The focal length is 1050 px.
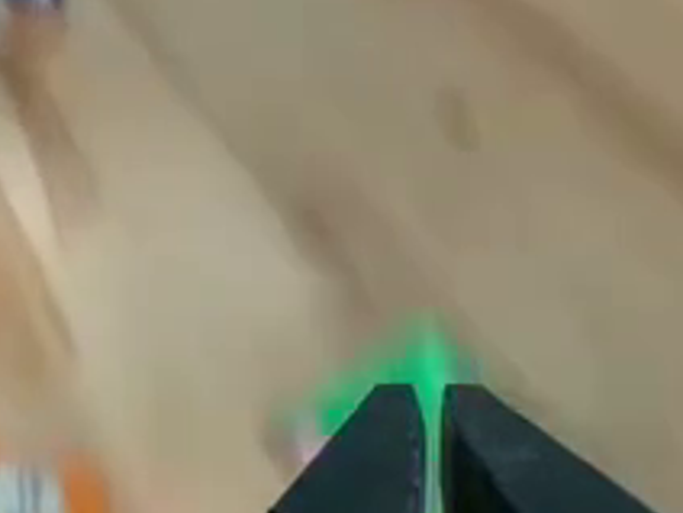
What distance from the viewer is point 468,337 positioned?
1.137 ft

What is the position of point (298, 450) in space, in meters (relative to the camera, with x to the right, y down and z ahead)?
(-0.015, 0.067, 0.362)

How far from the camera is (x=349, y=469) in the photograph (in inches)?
3.28

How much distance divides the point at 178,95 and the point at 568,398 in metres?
0.222

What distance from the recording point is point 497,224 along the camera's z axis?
35.8 cm

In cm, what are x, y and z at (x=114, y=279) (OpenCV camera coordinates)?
(-9.3, 0.9, 43.1)

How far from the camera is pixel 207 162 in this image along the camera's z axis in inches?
16.95

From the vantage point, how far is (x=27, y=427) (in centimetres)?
42.4

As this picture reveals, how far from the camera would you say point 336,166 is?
399mm

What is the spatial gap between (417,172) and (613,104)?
73 mm

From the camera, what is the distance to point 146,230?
0.433 m

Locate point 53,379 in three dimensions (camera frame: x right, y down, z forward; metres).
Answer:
(-0.117, 0.050, 0.427)

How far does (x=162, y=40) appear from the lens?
47.1cm

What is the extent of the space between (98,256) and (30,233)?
45 mm

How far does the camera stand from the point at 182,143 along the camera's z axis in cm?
44.2

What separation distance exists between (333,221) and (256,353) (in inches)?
2.22
